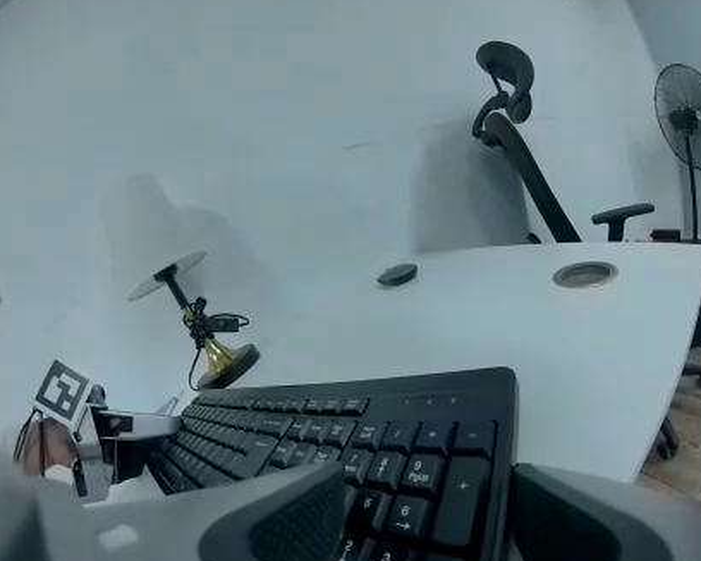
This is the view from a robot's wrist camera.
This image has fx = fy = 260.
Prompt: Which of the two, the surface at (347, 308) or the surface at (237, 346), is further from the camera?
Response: The surface at (237, 346).

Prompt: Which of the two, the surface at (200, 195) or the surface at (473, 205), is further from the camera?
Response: The surface at (473, 205).

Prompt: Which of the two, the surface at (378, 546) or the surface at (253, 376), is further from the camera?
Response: The surface at (253, 376).

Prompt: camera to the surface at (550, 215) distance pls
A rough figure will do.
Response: 42 cm.

